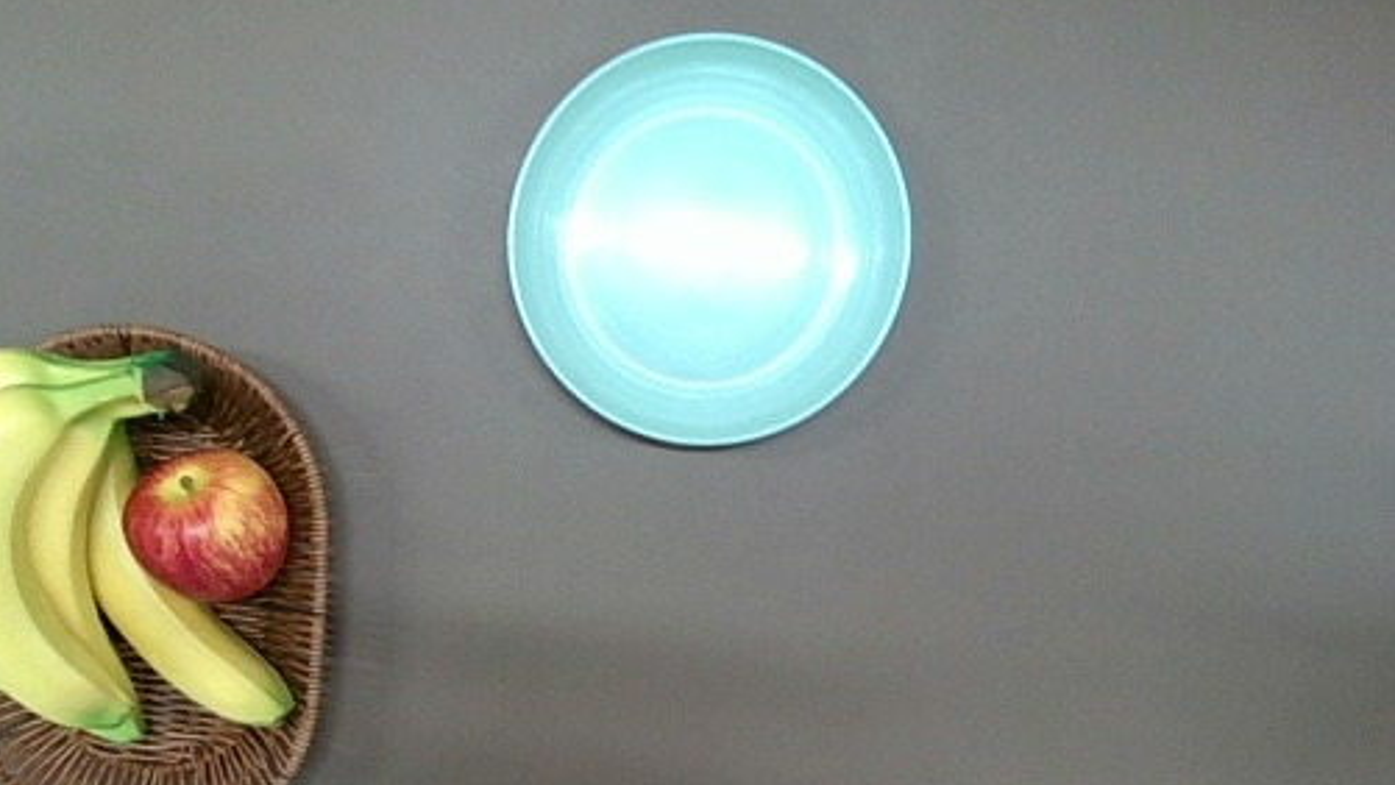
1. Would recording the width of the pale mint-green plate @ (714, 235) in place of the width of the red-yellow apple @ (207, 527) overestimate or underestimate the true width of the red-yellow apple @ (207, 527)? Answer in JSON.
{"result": "overestimate"}
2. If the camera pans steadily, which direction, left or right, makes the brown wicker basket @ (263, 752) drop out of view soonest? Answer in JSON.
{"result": "right"}
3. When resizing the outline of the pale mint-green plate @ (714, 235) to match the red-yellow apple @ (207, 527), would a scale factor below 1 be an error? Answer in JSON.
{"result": "no"}
